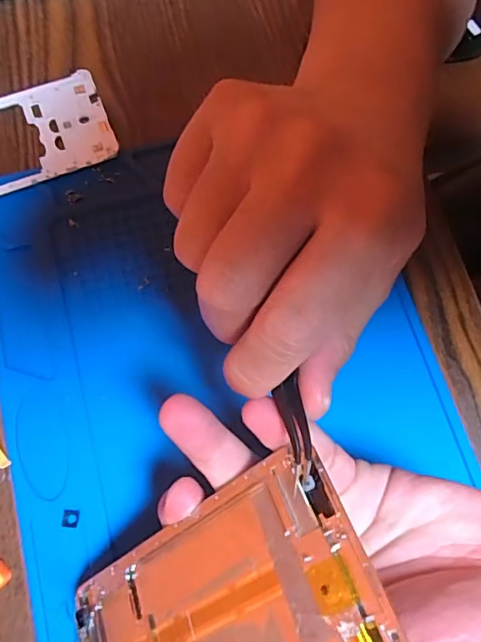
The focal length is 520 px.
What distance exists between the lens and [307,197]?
15.6 centimetres

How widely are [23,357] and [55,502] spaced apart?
0.077m

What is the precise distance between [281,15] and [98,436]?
30.4cm

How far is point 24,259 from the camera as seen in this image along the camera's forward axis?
29.1 cm

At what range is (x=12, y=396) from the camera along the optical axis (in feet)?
0.883

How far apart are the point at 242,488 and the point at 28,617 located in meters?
0.142

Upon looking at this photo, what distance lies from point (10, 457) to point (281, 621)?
162 millimetres

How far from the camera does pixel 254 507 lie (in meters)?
0.184

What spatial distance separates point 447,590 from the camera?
0.540ft

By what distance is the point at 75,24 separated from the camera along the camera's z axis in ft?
1.120

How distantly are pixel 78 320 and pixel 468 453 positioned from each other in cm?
21.7

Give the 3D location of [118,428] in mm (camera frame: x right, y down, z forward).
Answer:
(-65, 56, 270)

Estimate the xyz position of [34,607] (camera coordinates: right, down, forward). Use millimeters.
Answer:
(-99, 136, 246)

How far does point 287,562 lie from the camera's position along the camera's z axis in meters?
0.171

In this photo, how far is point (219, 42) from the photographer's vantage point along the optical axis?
1.149ft

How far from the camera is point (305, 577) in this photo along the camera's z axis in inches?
6.53

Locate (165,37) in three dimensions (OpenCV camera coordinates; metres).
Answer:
(-0.052, -0.193, 0.347)
